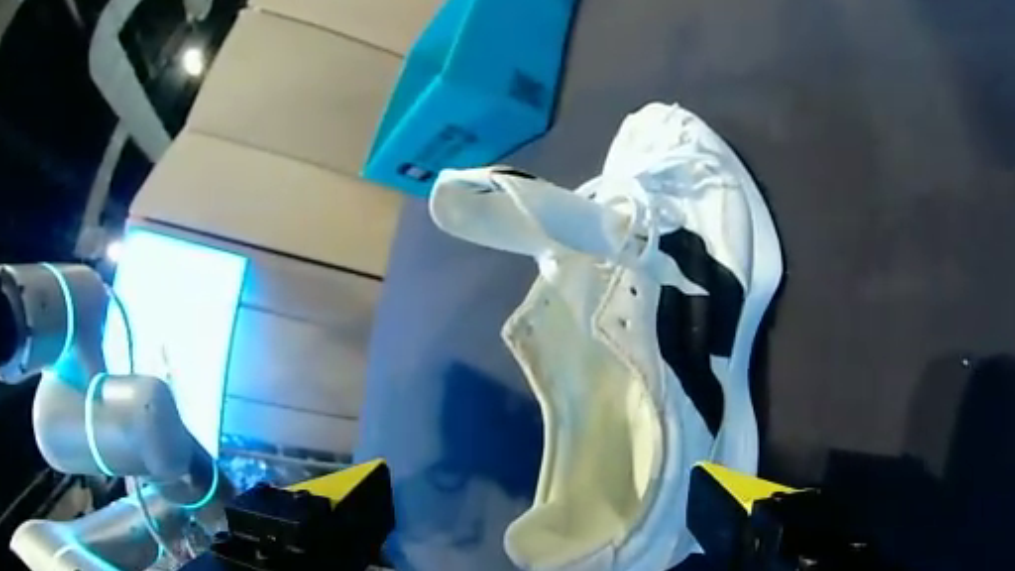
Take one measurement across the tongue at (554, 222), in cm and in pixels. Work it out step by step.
Actual span: about 8.3 cm
Endpoints: (432, 188), (621, 242)
Apparent span = sqrt((621 - 432)^2 + (242 - 188)^2) = 197 px
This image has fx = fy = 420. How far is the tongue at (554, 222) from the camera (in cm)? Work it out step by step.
Distance = focal length * actual span / apparent span = 420 * 8.3 / 197 = 17.7 cm
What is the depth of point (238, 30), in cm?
147.9
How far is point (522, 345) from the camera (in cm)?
20.1
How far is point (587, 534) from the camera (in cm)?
16.4
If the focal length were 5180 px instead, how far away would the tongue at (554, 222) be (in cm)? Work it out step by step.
Distance = focal length * actual span / apparent span = 5180 * 8.3 / 197 = 218.2 cm
